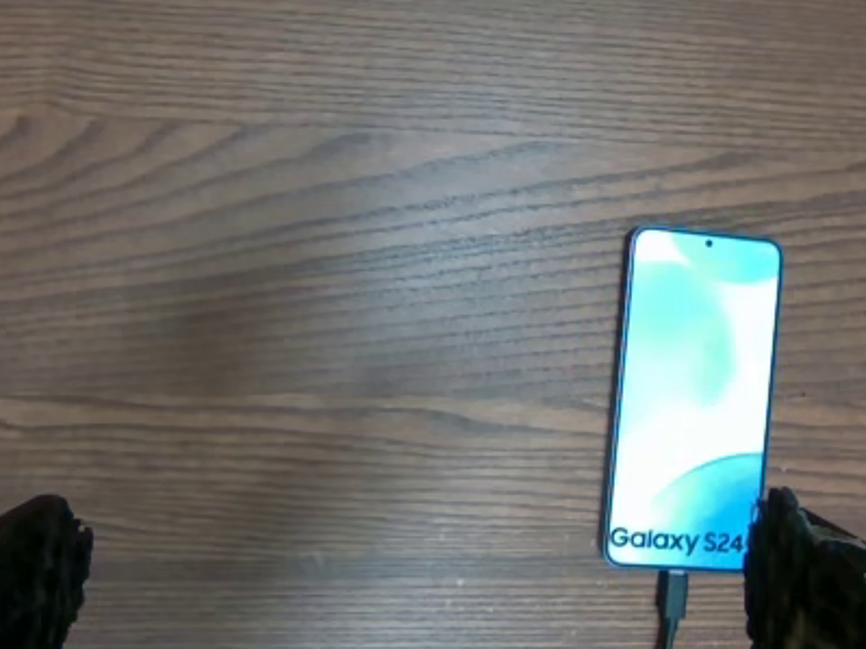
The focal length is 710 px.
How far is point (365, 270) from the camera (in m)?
0.32
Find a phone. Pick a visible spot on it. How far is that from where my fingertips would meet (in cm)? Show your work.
Where the fingertips would meet: pixel (418, 537), depth: about 9.5 cm
Phone: pixel (695, 361), depth: about 33.0 cm
Forward = object depth - fingertip depth = 33.0 - 9.5 = 23.5 cm
Right of the fingertips: about 12.8 cm
Down from the fingertips: about 0.1 cm
Distance = sqrt(forward^2 + right^2 + down^2) = sqrt(23.5^2 + 12.8^2 + 0.1^2) = 26.8 cm
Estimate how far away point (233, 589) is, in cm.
31.4
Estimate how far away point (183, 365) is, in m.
0.31
